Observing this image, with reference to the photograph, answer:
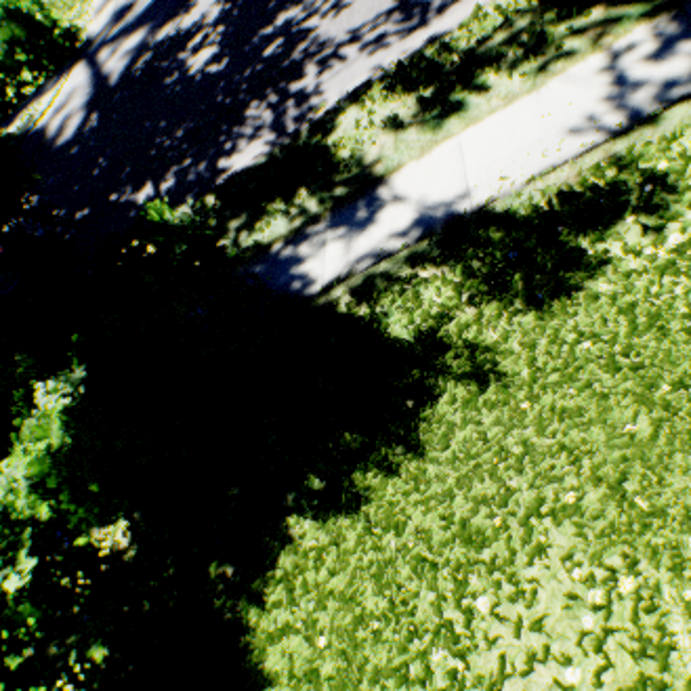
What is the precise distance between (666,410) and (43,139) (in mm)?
19052

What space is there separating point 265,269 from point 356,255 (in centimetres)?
145

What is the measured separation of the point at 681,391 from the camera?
3.82 meters

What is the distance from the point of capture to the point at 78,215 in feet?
45.2

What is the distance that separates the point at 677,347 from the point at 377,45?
22.3 feet

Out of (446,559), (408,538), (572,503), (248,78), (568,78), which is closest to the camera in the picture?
(572,503)

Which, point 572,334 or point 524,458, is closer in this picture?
point 524,458

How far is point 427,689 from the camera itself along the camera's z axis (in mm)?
3740

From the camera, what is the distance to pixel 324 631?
14.7 ft

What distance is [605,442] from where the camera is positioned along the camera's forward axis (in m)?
3.96

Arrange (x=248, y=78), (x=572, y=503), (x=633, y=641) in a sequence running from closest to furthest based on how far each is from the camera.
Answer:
(x=633, y=641)
(x=572, y=503)
(x=248, y=78)

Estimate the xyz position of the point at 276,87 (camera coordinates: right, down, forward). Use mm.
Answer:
(-1032, -4045, 10633)

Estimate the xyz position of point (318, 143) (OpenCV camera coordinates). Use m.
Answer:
(-0.31, -2.57, 8.61)

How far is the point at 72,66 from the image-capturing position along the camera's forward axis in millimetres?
20942

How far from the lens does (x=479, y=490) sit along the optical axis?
172 inches

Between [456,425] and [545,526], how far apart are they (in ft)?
3.62

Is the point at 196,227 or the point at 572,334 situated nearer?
the point at 572,334

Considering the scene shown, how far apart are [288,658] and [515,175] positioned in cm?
433

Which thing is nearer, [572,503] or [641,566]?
[641,566]

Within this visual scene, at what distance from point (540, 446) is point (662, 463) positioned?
0.77m

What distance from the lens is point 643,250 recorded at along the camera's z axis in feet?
15.2

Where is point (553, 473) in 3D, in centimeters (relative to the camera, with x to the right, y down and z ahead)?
(130, 79, 405)

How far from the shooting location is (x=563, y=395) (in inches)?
171
